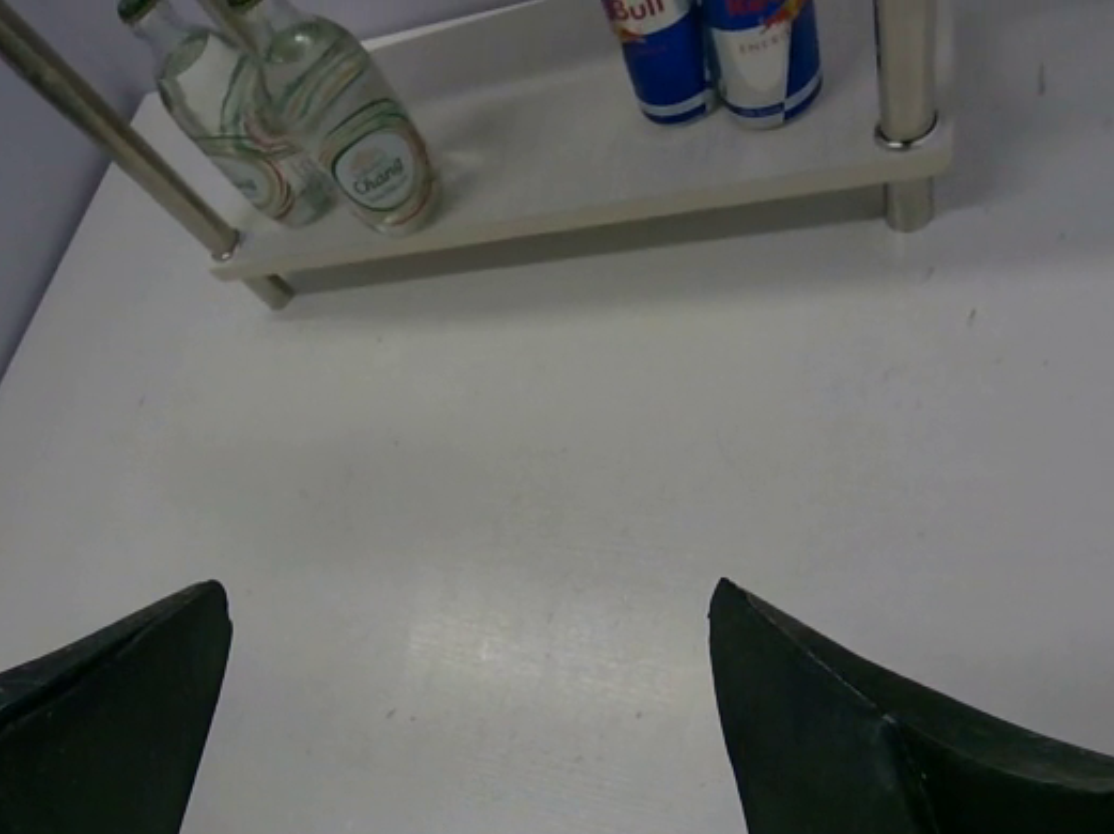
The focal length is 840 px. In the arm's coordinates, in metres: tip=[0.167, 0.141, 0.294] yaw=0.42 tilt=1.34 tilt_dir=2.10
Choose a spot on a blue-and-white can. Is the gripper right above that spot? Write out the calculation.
Blue-and-white can: at (764, 35)
Spot straight below the gripper: (760, 788)
Offset right in the image ≈ 0.068 m
Offset up in the image ≈ 0.332 m
Image right, in the arm's axes = (cos(yaw), sin(yaw)) = (cos(0.42), sin(0.42)) = (0.913, 0.408)
Image up, in the arm's axes = (-sin(yaw), cos(yaw)) = (-0.408, 0.913)
Move = offset right * image right + offset up * image up = 0.068 * (0.913, 0.408) + 0.332 * (-0.408, 0.913) = (-0.073, 0.331) m
New position = tip + move = (0.167, 0.141) + (-0.073, 0.331) = (0.094, 0.472) m
Distance to move = sqrt((-0.073)^2 + 0.331^2) = 0.339 m
Lined up (within 0.02 m)? 0.339 >= 0.02, so no
